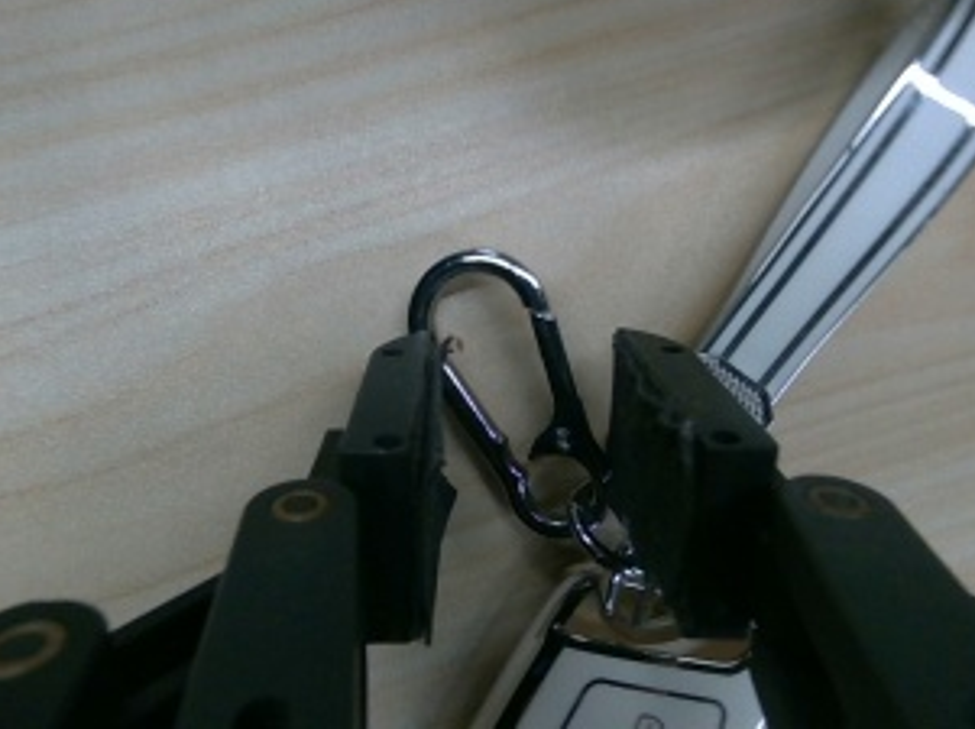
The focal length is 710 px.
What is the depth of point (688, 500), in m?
0.070
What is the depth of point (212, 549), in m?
0.107
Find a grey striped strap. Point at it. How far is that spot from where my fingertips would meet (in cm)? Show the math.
Where the fingertips would meet: at (529, 387), depth ~ 11.4 cm
Grey striped strap: at (889, 179), depth ~ 10.3 cm
Ahead = object depth - fingertip depth = 10.3 - 11.4 = -1.1 cm
Right of the fingertips ~ 5.2 cm
Down from the fingertips ~ -3.1 cm
Distance = sqrt(ahead**2 + right**2 + down**2) = sqrt((-1.1)**2 + 5.2**2 + (-3.1)**2) = 6.2 cm
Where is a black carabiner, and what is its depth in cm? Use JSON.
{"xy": [497, 377], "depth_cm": 11.2}
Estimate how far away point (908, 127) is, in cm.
10.1
